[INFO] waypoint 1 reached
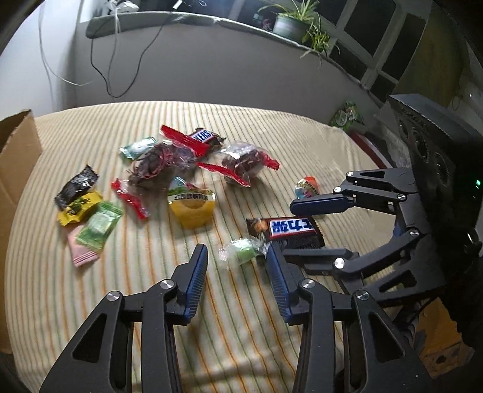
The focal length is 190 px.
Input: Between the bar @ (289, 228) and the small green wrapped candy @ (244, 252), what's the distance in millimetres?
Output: 46
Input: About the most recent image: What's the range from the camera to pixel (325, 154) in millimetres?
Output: 316
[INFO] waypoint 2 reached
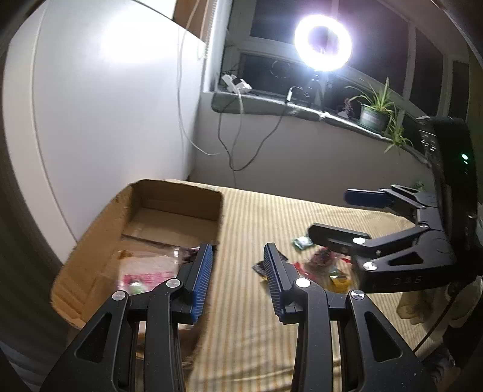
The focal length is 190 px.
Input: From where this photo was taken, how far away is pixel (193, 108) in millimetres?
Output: 582
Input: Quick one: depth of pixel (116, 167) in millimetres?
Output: 251
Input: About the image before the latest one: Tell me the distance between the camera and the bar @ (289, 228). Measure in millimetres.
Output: 152
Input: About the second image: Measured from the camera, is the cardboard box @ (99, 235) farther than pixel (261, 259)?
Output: no
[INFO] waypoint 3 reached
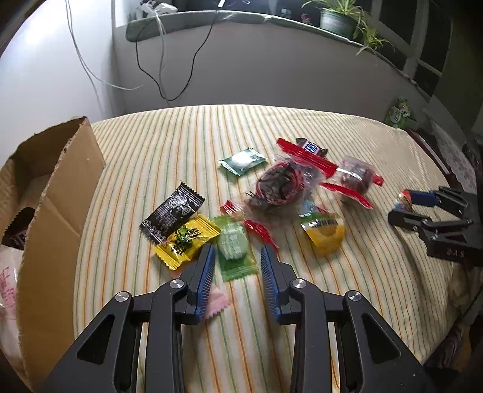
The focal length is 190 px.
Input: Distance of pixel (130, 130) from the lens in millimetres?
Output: 211
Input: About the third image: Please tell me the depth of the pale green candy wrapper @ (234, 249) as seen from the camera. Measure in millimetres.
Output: 125
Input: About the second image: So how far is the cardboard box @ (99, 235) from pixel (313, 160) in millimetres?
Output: 749
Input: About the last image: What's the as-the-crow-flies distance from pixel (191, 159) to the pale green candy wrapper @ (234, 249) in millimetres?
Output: 103
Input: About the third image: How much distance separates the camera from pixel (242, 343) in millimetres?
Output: 88
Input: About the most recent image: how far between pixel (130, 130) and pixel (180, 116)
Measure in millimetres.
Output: 73
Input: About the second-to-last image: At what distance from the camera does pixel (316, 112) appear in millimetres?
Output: 617
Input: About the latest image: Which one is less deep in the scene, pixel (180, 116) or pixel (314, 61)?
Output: pixel (180, 116)
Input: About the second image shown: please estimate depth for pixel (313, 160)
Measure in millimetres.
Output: 712
